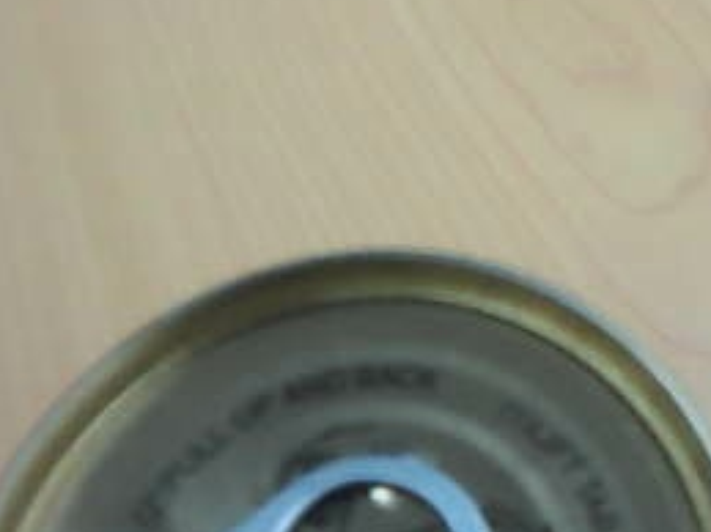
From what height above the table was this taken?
It's 0.199 m up.
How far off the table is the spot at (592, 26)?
Its height is 0.000 m.
